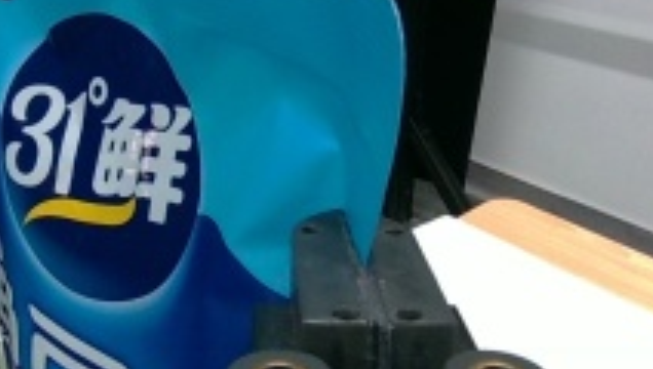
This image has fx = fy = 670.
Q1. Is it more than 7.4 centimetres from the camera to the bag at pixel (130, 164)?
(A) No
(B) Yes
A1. B

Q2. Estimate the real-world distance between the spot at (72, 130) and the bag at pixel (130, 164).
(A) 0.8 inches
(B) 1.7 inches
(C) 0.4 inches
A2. A

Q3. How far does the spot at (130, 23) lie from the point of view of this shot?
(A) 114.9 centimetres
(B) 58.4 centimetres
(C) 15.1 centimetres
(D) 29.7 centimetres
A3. C

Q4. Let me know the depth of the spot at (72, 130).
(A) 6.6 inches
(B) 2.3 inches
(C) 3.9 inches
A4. A

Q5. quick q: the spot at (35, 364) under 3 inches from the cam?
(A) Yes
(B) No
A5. B

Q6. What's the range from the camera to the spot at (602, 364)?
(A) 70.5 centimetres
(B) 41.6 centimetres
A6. B

